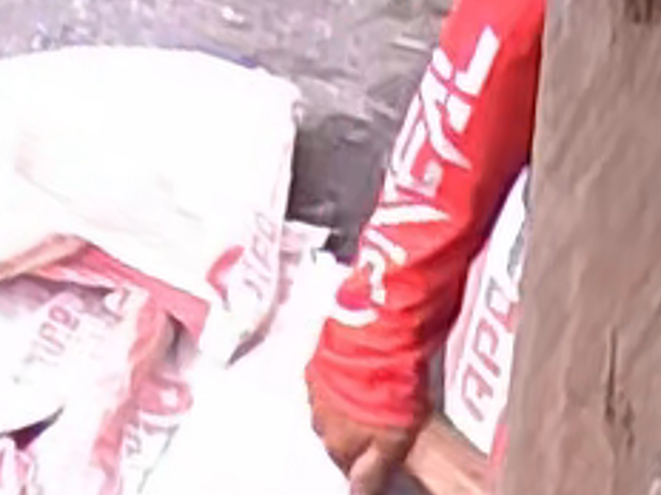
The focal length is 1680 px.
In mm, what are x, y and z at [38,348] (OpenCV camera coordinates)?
(-314, 109, 1821)

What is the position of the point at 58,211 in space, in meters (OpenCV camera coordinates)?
(-0.286, -0.037, 1.781)

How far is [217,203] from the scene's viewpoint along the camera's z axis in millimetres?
1875

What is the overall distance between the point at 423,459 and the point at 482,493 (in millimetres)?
56

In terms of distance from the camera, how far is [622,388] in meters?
0.316

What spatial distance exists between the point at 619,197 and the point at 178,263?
1487 mm

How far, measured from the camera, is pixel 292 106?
7.015 feet

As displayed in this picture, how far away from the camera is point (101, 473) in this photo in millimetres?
1699

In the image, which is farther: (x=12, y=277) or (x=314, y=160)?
(x=314, y=160)

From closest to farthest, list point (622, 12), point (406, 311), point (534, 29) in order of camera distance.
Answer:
point (622, 12) < point (534, 29) < point (406, 311)

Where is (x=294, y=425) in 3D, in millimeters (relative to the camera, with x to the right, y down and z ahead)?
(-38, 191, 1794)

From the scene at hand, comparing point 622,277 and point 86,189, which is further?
point 86,189

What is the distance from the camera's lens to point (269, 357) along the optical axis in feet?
6.115

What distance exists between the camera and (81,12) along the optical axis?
2.436 metres

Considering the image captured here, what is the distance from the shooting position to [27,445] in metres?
1.684

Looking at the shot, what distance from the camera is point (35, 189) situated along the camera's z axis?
180.6 cm

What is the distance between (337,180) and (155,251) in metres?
0.343

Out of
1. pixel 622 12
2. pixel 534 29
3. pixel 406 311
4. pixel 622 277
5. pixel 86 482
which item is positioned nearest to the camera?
pixel 622 12

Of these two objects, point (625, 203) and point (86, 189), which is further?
point (86, 189)

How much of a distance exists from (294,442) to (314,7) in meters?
0.780

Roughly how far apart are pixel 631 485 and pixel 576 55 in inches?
3.51

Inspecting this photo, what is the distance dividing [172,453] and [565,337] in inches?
58.51

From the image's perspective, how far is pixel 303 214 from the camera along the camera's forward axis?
2033mm
